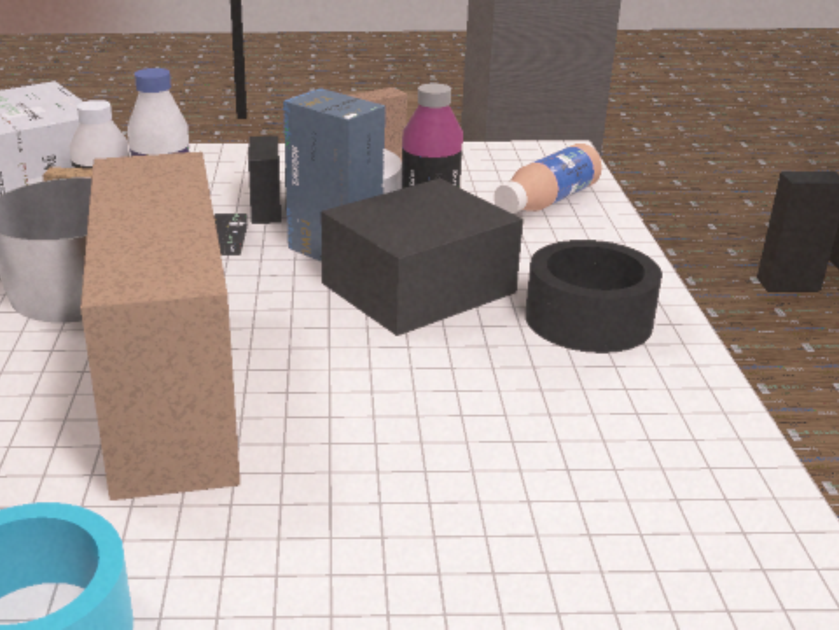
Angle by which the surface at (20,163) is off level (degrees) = 90 deg
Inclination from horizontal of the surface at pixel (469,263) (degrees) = 90 deg
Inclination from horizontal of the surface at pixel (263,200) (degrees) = 90 deg
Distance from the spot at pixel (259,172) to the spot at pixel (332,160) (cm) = 12.7 cm
